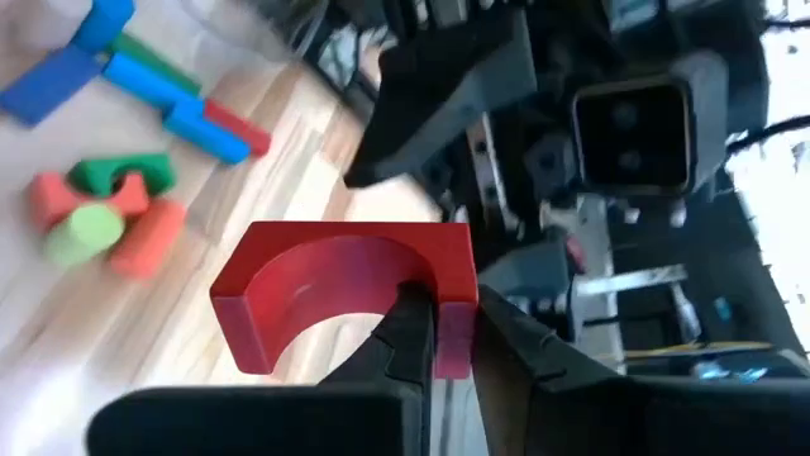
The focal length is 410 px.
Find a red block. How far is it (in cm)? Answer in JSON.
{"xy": [310, 271], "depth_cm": 11.5}
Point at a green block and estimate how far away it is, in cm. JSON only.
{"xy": [128, 44], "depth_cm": 34.0}
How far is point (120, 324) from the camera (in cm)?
30.4
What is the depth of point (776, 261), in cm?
336.9
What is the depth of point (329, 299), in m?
0.123
